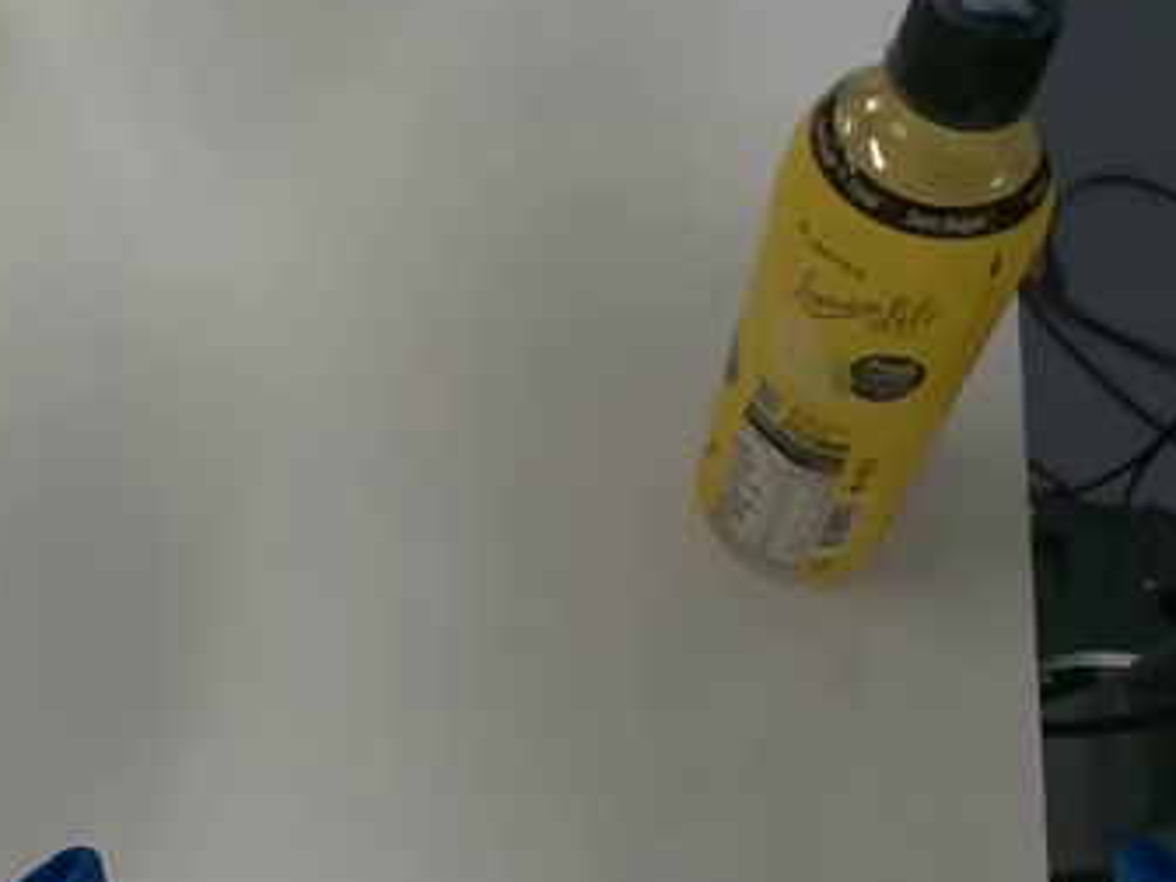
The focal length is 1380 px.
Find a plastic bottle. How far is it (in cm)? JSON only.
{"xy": [866, 285], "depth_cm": 30.7}
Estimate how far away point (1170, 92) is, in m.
1.639
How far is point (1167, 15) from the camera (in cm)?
170.7
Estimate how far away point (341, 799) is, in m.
0.388
